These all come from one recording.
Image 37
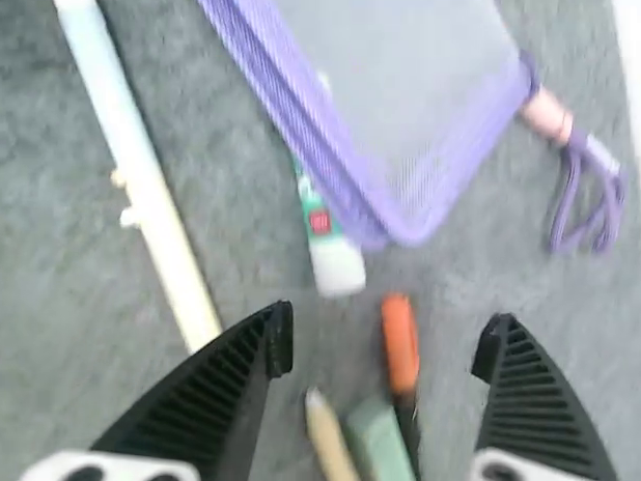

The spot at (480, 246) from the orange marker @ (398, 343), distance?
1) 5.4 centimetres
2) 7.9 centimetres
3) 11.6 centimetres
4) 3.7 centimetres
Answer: 2
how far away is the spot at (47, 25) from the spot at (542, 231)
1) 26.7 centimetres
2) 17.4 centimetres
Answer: 1
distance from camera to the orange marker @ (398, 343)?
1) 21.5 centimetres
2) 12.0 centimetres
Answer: 1
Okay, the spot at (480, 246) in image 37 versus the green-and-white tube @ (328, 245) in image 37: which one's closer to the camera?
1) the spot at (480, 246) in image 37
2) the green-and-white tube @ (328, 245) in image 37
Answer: 2
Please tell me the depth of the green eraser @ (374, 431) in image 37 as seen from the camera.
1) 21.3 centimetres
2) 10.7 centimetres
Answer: 1
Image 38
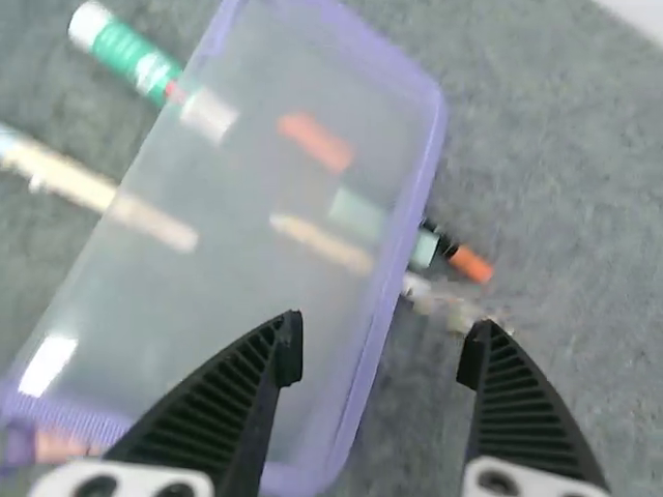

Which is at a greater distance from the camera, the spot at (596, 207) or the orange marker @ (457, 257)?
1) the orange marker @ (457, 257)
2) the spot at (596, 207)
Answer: 2
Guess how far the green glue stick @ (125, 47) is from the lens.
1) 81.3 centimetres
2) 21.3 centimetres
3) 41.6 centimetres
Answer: 2
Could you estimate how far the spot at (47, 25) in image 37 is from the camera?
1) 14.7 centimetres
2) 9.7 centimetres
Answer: 1
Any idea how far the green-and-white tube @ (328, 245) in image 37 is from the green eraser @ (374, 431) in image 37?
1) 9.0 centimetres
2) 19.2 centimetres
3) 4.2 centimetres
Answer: 1
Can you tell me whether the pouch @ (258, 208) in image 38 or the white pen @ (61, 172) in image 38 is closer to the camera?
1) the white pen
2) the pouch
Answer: 1
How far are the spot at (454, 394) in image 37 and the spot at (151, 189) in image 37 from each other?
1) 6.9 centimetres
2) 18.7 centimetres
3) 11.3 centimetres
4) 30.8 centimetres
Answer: 2
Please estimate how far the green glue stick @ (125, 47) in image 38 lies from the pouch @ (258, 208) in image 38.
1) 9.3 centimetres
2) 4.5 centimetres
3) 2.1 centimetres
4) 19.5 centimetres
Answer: 1
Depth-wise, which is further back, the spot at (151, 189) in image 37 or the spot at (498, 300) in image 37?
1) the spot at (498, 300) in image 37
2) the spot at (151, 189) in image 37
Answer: 1
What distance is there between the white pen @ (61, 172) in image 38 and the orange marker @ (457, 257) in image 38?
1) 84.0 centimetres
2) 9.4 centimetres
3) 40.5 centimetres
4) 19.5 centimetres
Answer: 4
